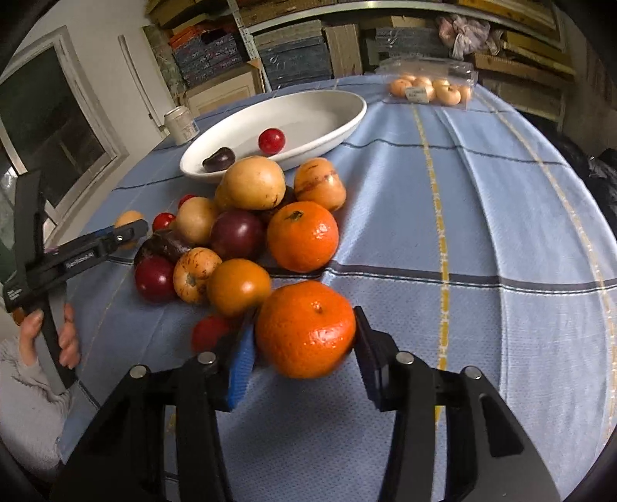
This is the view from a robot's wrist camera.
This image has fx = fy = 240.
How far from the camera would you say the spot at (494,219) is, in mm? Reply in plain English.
About 139 millimetres.
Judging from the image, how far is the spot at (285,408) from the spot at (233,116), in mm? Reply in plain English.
Roughly 416 millimetres in a straight line.
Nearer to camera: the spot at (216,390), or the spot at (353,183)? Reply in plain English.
Looks like the spot at (216,390).
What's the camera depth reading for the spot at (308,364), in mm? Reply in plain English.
It's about 90 millimetres away.
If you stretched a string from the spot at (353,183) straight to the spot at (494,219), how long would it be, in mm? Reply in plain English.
I get 125 millimetres.
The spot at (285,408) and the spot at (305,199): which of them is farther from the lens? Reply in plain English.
The spot at (305,199) is deeper.
